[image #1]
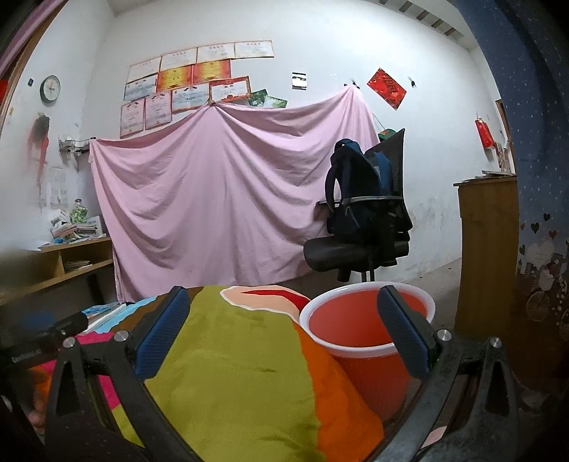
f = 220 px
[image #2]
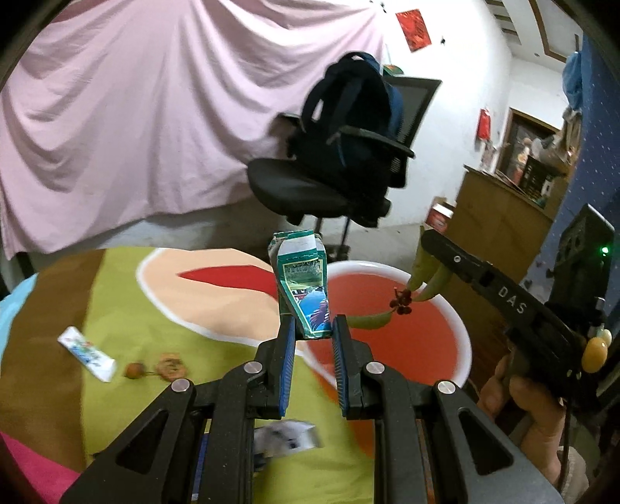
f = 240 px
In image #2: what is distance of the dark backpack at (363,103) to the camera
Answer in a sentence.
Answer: The depth is 550 mm.
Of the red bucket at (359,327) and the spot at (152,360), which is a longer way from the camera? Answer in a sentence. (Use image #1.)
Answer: I'd go with the red bucket at (359,327).
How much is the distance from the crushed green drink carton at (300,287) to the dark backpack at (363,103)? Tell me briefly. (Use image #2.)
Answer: Straight line: 639 mm.
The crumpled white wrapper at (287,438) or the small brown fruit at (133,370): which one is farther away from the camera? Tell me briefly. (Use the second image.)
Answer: the small brown fruit
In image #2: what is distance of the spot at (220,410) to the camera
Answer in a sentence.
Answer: It's 54 mm away.
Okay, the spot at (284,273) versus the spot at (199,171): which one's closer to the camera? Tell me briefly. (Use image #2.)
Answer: The spot at (284,273), it seems.
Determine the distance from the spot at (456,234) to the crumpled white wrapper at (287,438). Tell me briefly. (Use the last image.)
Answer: About 917 mm, straight-line.
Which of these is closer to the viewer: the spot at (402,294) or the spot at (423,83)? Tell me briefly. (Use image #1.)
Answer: The spot at (402,294).
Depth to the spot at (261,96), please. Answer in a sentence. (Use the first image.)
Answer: I'd say 1243 mm.
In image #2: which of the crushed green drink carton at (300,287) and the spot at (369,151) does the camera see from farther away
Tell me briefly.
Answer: Probably the spot at (369,151).
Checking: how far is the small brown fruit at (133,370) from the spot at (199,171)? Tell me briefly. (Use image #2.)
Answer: Roughly 903 mm.
